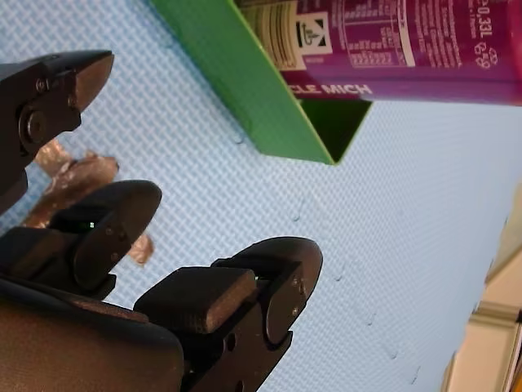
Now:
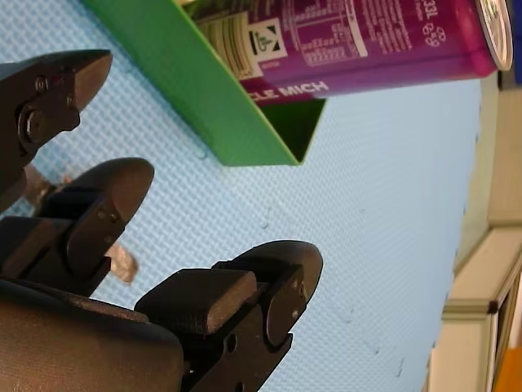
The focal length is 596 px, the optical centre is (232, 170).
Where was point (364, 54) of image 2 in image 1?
[412, 64]
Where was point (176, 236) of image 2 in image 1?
[199, 221]
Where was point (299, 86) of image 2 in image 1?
[342, 86]
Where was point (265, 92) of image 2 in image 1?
[307, 87]
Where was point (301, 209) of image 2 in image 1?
[336, 205]
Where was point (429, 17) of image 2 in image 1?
[482, 36]
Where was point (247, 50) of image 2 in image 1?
[293, 41]
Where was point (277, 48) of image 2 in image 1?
[323, 44]
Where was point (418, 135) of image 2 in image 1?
[470, 140]
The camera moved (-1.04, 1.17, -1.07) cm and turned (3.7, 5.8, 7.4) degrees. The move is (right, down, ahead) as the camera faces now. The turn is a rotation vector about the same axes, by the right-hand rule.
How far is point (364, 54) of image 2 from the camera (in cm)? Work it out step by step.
Same point in image 1: (412, 64)
Lens distortion: too large to triangulate
Depth by eye ≈ 19.4 cm
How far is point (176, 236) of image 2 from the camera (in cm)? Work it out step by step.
Same point in image 1: (199, 221)
Lens distortion: small
Without the rotation = (199, 221) rotated by (-3.7, -5.8, -7.4) degrees = (147, 269)
Parallax in y = 269 - 236 = 33 px
Pixels from centre = 269 - 170 = 99 px
Depth = (focal length · move down - pixels from centre · move ahead) / parallax = (596 · 1.17 - 99 · (-1.07)) / 33 = (697.32 - (-105.93)) / 33 = 803.25 / 33 = 24.3 cm
